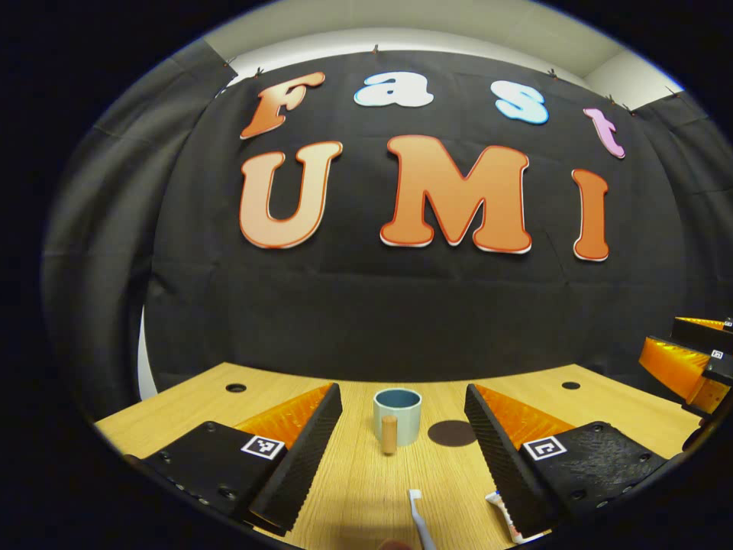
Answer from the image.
When the coaster at (452,433) and the short wooden peg at (389,436) are compared by distance to the camera, the closer is the short wooden peg.
Seen from the camera, the surface at (484,252) lies at a depth of 54 centimeters.
The actual distance between the surface at (381,239) and the coaster at (452,433) is close to 50 centimeters.
The picture puts the surface at (415,333) at a depth of 58 centimeters.
